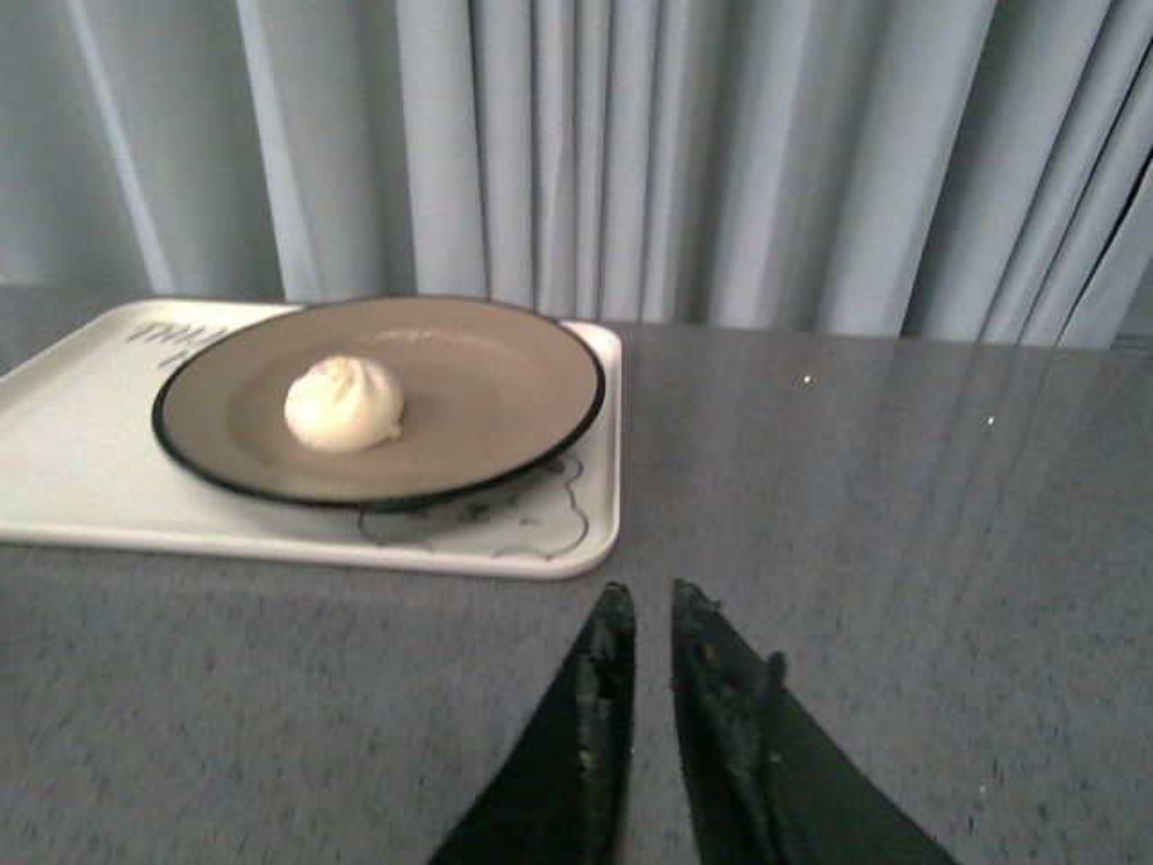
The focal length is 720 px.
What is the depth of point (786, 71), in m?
0.480
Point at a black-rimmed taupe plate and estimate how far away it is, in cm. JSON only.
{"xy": [489, 386], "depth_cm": 43.7}
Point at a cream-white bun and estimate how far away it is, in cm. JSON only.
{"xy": [344, 402], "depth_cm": 35.7}
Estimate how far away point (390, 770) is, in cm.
24.5
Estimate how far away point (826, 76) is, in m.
0.491
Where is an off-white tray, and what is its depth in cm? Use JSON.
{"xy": [72, 453], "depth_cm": 40.6}
